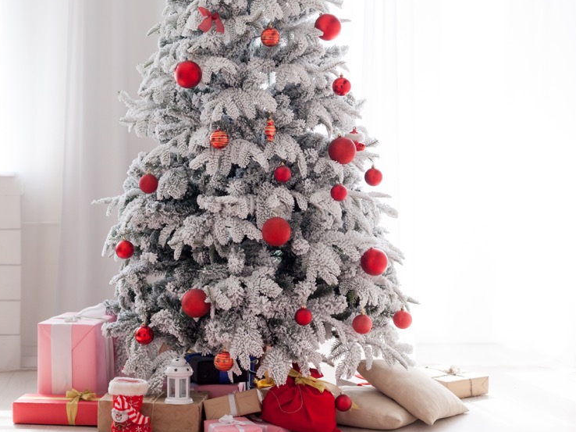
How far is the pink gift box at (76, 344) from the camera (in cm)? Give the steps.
Edge pixels: (100, 303), (99, 395)
Actual size ≈ 30.5 cm
Size in pixels = √((100 − 99)² + (395 − 303)²) = 92 px
Focal length ≈ 890 px
Distance = focal length × actual size / size in pixels = 890 × 30.5 / 92 = 295.1 cm
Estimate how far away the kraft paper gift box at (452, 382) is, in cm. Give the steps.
Edge pixels: (422, 370), (488, 387)
Actual size ≈ 24.5 cm
Size in pixels = √((488 − 422)² + (387 − 370)²) = 68 px
Distance = focal length × actual size / size in pixels = 890 × 24.5 / 68 = 320.7 cm
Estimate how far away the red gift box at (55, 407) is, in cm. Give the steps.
Edge pixels: (12, 408), (97, 410)
Actual size ≈ 27.3 cm
Size in pixels = √((97 − 12)² + (410 − 408)²) = 85 px
Distance = focal length × actual size / size in pixels = 890 × 27.3 / 85 = 285.8 cm
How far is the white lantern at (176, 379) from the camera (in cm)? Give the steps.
Edge pixels: (179, 356), (180, 404)
Actual size ≈ 15.2 cm
Size in pixels = √((180 − 179)² + (404 − 356)²) = 48 px
Distance = focal length × actual size / size in pixels = 890 × 15.2 / 48 = 281.8 cm
